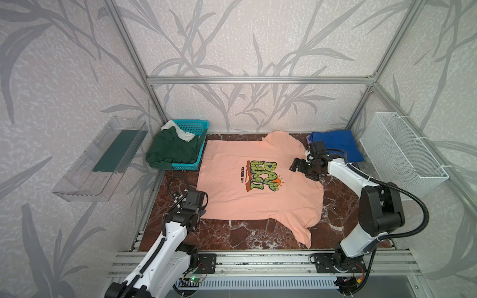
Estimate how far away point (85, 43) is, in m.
0.639
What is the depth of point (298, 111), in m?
1.166
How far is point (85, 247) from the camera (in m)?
0.632
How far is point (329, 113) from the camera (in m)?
1.180
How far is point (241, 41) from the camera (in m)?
0.848
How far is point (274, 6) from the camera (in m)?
0.749
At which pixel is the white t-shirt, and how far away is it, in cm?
(187, 136), 121.0 cm
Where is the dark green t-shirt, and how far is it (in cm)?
(165, 148), 105.8 cm
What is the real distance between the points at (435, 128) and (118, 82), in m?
1.288
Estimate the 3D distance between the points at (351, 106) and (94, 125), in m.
1.295
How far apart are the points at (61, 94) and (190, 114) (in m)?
0.645
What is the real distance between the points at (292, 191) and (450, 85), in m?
0.726
